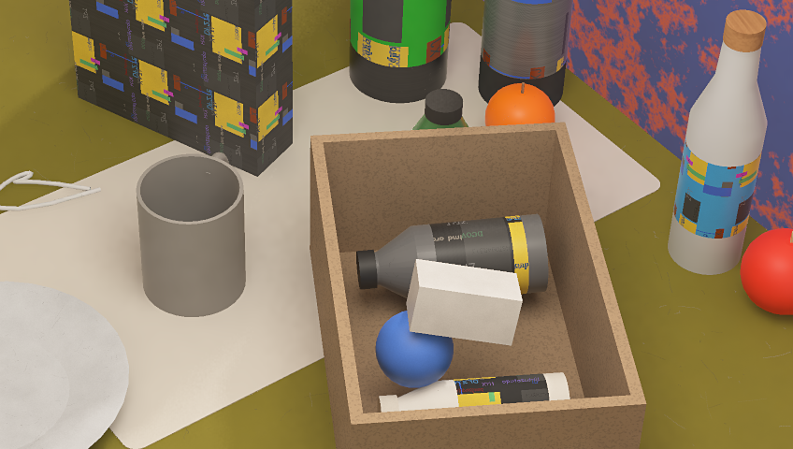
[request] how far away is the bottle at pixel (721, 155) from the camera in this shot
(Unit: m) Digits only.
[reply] 1.55
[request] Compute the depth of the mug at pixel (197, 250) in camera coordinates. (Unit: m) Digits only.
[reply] 1.53
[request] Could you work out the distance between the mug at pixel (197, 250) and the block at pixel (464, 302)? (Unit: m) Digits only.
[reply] 0.23
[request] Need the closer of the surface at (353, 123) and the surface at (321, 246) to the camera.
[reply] surface at (321, 246)
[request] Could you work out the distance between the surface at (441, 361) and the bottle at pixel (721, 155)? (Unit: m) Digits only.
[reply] 0.28
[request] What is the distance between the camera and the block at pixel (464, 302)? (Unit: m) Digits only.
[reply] 1.42
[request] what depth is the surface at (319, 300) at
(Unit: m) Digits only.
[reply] 1.56
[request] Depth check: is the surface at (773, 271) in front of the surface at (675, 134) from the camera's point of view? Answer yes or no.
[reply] yes
